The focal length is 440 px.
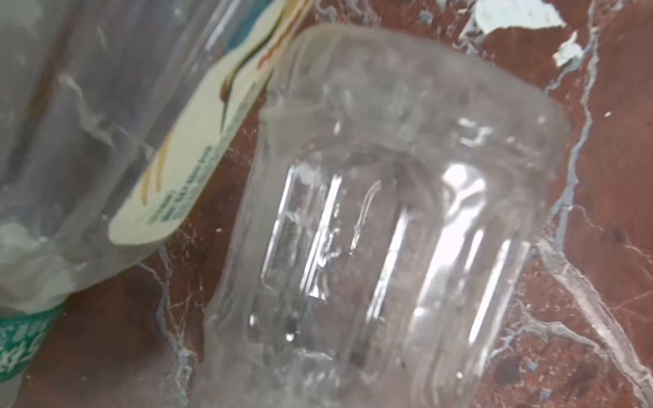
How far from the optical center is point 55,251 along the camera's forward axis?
2.63 inches

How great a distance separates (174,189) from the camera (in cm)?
8.0

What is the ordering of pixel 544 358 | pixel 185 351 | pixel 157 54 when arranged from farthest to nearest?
pixel 544 358, pixel 185 351, pixel 157 54

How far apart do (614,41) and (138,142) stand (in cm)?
14.1

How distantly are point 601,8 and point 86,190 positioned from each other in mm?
148

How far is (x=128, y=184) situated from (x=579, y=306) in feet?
0.478

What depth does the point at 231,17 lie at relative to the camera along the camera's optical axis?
0.067 m

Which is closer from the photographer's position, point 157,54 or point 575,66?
point 157,54

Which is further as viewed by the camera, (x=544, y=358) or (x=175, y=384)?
(x=544, y=358)

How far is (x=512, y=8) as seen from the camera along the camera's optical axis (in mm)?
135

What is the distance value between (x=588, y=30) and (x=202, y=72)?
0.123 m

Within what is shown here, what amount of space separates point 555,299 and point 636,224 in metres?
0.035

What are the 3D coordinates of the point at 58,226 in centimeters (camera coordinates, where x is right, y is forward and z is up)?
(-4.1, 6.4, -0.3)

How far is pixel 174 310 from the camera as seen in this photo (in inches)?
4.89

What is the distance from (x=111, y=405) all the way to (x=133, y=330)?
0.023m

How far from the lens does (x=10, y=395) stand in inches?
3.74

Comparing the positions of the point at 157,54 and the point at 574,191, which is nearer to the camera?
the point at 157,54

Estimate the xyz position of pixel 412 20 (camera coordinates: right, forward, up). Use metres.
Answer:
(0.023, 0.130, 0.047)

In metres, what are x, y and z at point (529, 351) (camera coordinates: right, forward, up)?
(0.068, 0.147, -0.047)

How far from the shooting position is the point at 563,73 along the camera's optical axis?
140mm

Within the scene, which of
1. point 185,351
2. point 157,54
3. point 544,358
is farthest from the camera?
point 544,358

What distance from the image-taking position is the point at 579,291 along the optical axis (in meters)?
0.148

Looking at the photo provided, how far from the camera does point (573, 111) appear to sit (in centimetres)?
14.1
